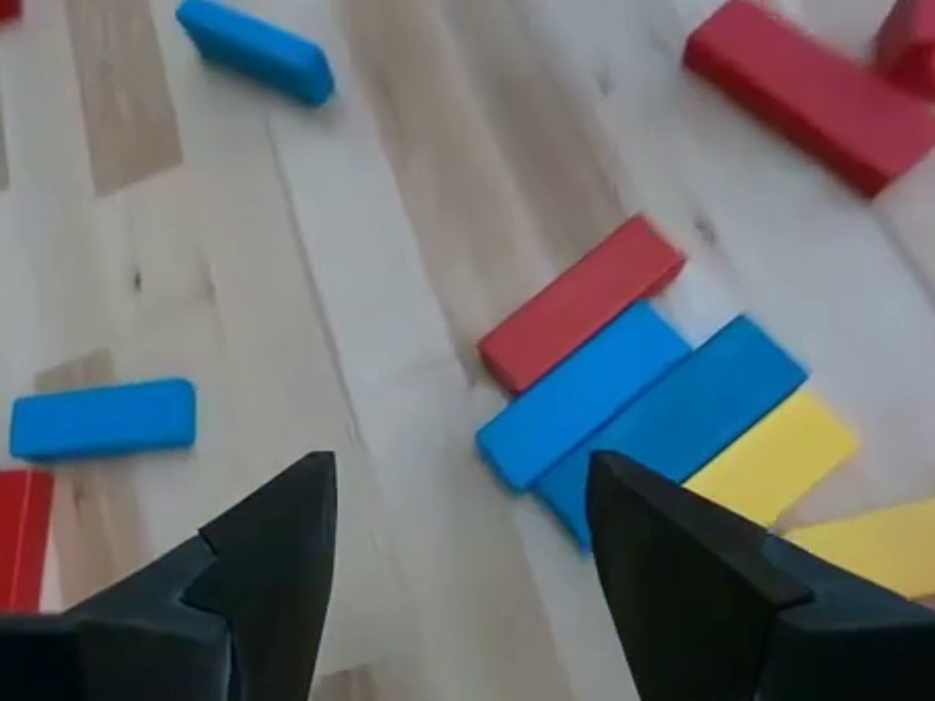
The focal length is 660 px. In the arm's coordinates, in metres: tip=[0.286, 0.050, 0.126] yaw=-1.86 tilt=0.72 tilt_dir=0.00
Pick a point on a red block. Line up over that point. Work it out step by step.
Red block: at (633, 263)
Where the gripper would land: (517, 543)
Offset right in the picture ≈ 0.046 m
Offset up in the picture ≈ 0.093 m
Picture right, in the arm's axes = (cos(yaw), sin(yaw)) = (cos(-1.86), sin(-1.86)) = (-0.285, -0.958)
Picture up, in the arm's axes = (-sin(yaw), cos(yaw)) = (0.958, -0.285)
Move = offset right × picture right + offset up × picture up = 0.046 × (-0.285, -0.958) + 0.093 × (0.958, -0.285) = (0.076, -0.071) m
Goal = tip + move = (0.286, 0.050) + (0.076, -0.071) = (0.362, -0.021) m
Length of the move = √(0.076² + (-0.071)²) = 0.104 m
Lined up already (within 0.02 m)? 0.104 ≥ 0.02, so no
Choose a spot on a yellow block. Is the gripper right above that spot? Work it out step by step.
Yellow block: at (799, 443)
Where the gripper would land: (517, 543)
Offset right in the picture ≈ 0.089 m
Offset up in the picture ≈ 0.027 m
Picture right, in the arm's axes = (cos(yaw), sin(yaw)) = (cos(-1.86), sin(-1.86)) = (-0.285, -0.958)
Picture up, in the arm's axes = (-sin(yaw), cos(yaw)) = (0.958, -0.285)
Move = offset right × picture right + offset up × picture up = 0.089 × (-0.285, -0.958) + 0.027 × (0.958, -0.285) = (0.001, -0.093) m
Goal = tip + move = (0.286, 0.050) + (0.001, -0.093) = (0.287, -0.043) m
Length of the move = √(0.001² + (-0.093)²) = 0.093 m
Lined up (within 0.02 m)? 0.093 ≥ 0.02, so no
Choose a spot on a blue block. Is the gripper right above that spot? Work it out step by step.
Blue block: at (541, 425)
Where the gripper would land: (517, 543)
Offset right in the picture ≈ 0.011 m
Offset up in the picture ≈ 0.037 m
Picture right, in the arm's axes = (cos(yaw), sin(yaw)) = (cos(-1.86), sin(-1.86)) = (-0.285, -0.958)
Picture up, in the arm's axes = (-sin(yaw), cos(yaw)) = (0.958, -0.285)
Move = offset right × picture right + offset up × picture up = 0.011 × (-0.285, -0.958) + 0.037 × (0.958, -0.285) = (0.032, -0.021) m
Goal = tip + move = (0.286, 0.050) + (0.032, -0.021) = (0.318, 0.029) m
Length of the move = √(0.032² + (-0.021)²) = 0.038 m
Lined up (within 0.02 m)? 0.038 ≥ 0.02, so no
